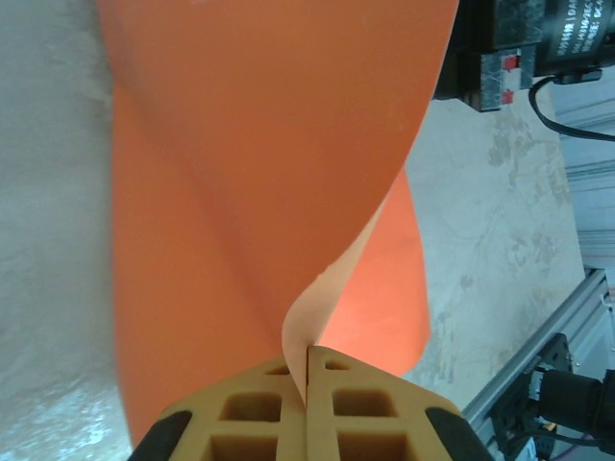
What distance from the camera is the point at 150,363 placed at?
199mm

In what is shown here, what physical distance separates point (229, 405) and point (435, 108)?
39.0 cm

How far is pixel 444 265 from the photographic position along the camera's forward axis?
38.5cm

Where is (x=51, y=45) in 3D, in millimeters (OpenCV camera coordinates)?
(-134, -97, 197)

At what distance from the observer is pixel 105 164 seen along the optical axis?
0.686 ft

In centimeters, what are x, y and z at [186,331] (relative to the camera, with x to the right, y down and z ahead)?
(-6.0, 5.3, 19.1)

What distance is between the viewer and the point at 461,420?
0.197 ft

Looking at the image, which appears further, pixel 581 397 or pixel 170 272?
pixel 581 397

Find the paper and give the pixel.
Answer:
(270, 173)

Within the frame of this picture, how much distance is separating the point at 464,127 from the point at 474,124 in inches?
0.81

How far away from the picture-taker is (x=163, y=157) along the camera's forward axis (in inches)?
7.76

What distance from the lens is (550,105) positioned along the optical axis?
563 mm

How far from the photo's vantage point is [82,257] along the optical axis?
0.20 m

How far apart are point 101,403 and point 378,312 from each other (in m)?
0.17

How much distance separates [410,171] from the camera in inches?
14.27

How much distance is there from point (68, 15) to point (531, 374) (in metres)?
0.57

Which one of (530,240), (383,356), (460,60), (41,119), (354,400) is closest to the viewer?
(354,400)

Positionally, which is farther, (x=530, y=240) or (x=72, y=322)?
(x=530, y=240)
